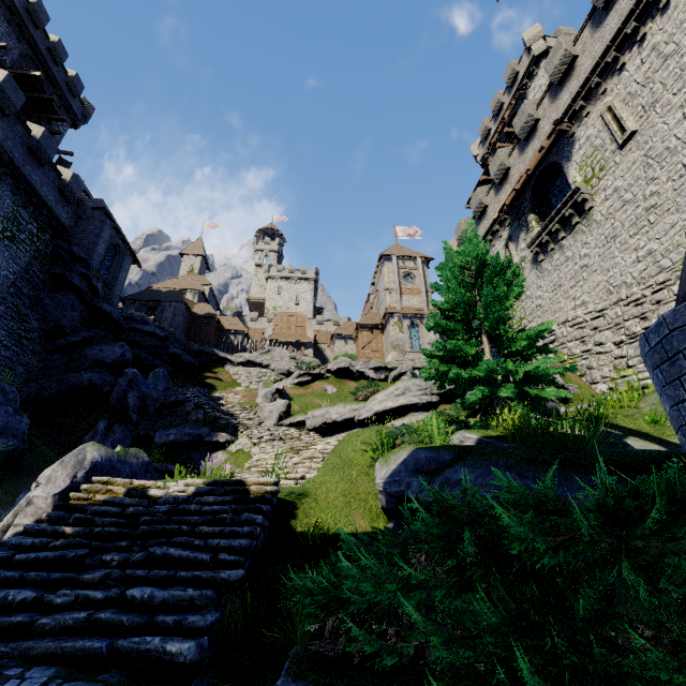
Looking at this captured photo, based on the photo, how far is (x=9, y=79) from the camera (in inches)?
728

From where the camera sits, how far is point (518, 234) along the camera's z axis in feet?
71.2

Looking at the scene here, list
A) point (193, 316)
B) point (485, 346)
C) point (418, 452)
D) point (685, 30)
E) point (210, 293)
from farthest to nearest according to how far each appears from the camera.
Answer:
point (210, 293)
point (193, 316)
point (685, 30)
point (485, 346)
point (418, 452)

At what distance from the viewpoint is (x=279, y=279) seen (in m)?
73.7

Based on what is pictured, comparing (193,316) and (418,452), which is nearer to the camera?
(418,452)

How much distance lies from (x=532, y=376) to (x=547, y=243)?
13.0 m

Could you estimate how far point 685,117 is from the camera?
12.2 m

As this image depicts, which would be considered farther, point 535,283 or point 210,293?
point 210,293

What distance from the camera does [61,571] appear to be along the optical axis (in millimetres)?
4855

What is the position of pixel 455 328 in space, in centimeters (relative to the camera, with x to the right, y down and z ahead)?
(353, -46, 1080)

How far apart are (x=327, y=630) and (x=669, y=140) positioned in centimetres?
1850

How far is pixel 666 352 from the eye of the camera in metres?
3.21

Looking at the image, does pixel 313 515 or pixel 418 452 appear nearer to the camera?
pixel 418 452

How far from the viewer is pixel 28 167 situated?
20594 mm

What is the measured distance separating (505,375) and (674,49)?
46.2 feet

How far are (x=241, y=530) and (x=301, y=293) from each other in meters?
68.8

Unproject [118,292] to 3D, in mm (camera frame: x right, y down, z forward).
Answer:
(-20316, -4606, 31031)

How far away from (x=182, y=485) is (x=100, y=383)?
792 inches

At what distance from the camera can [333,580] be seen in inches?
109

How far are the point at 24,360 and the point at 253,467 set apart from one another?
17.9 metres

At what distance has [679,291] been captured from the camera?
335 cm

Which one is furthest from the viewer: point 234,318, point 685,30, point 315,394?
point 234,318

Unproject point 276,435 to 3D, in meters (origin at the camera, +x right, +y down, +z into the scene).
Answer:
(-3.31, 4.58, 16.94)
